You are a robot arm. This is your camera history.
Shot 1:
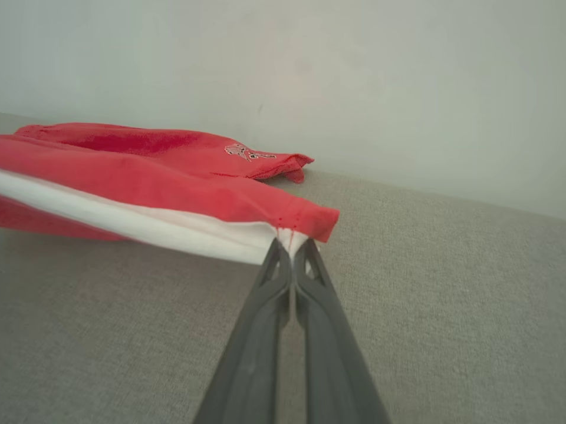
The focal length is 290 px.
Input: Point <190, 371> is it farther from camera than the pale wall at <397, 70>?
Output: No
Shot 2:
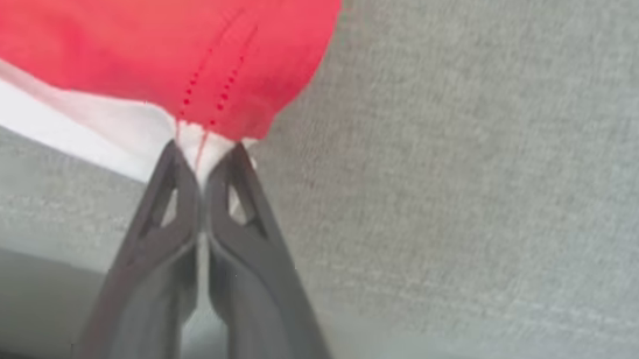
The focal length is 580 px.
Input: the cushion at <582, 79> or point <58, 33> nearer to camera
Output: point <58, 33>
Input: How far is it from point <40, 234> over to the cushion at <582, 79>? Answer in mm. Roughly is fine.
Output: 198
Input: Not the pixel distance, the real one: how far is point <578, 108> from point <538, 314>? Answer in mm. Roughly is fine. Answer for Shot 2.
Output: 73
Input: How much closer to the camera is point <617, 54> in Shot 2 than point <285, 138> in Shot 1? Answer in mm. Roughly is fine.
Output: 303
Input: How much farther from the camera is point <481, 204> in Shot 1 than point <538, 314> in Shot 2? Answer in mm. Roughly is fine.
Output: 106
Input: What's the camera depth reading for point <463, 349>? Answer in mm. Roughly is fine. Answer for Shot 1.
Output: 183
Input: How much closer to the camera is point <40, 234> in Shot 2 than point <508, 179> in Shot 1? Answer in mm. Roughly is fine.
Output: 224
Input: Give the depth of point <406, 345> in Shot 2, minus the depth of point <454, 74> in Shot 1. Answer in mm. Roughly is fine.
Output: -155
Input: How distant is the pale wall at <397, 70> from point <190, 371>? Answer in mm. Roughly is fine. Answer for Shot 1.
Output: 420
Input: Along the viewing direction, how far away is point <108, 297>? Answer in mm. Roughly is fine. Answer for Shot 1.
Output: 211
